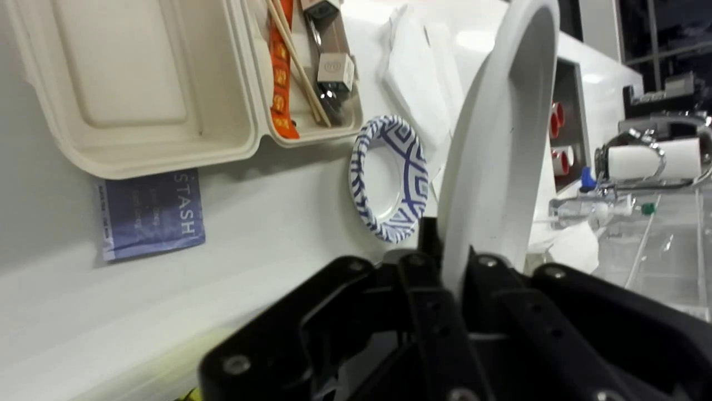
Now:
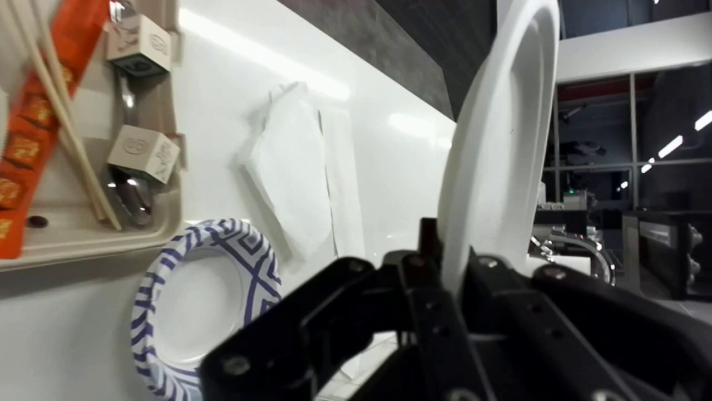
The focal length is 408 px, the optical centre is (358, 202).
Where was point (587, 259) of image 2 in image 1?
[695, 142]
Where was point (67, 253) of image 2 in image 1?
[316, 136]
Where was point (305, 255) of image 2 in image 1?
[435, 145]
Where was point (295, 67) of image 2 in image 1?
out of view
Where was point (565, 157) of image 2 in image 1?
[665, 44]
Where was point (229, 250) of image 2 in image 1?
[388, 141]
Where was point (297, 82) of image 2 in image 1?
[407, 5]
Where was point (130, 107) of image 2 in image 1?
[318, 41]
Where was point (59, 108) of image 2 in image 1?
[290, 47]
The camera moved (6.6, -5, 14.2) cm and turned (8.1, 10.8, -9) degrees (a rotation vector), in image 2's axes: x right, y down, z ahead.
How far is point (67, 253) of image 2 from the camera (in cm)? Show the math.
Same point in image 1: (316, 136)
Lens distortion: small
With the camera's turn undone = (316, 136) rotated by (-8.1, -10.8, 9) degrees = (244, 181)
Shift in x = 244 - 67 = 177 px
Pixels from centre = 244 - 358 = -114 px
Depth = (focal length * move right - pixels from centre * move ahead) / shift = (408 * 6.6 - (-114) * 14.2) / 177 = (2692.8 - (-1618.8)) / 177 = 4311.6 / 177 = 24.4 cm
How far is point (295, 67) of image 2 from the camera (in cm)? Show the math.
Same point in image 1: out of view, so can't triangulate
Estimated depth ≈ 50.0 cm
